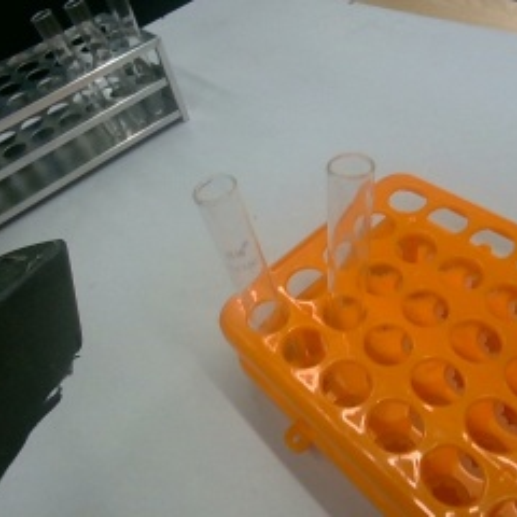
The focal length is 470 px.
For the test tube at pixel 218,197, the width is 1.4 cm.
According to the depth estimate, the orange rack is 16.8 cm from the camera.
